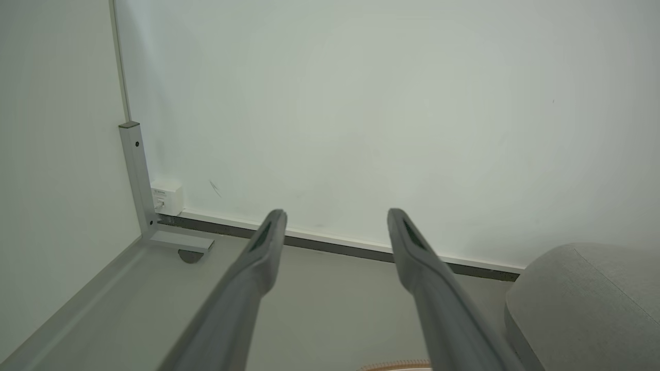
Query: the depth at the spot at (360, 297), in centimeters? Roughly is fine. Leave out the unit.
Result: 73
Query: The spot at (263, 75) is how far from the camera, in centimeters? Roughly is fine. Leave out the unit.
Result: 62
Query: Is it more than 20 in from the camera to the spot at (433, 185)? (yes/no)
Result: yes
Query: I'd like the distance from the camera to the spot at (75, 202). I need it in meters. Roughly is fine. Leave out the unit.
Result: 0.46
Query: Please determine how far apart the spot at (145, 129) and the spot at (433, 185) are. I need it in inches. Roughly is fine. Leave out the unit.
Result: 34
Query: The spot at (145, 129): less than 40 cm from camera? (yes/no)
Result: no
